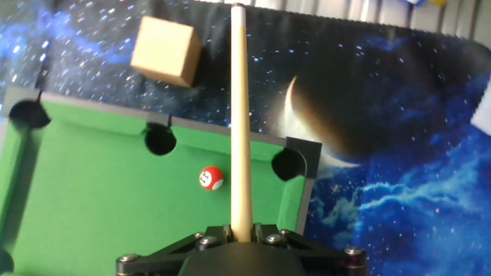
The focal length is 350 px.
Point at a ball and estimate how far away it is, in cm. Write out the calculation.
Location: (210, 175)
Edge pixels: (199, 178), (222, 178)
Size in pixels = 222 - 199 = 23 px
Actual size ~ 2.3 cm
Distance = focal length * actual size / size in pixels = 350 * 2.3 / 23 = 35.0 cm
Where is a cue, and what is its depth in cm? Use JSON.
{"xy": [241, 200], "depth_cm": 16.8}
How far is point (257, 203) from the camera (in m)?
0.37
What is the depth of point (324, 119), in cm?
42.9
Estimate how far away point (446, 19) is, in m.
0.44
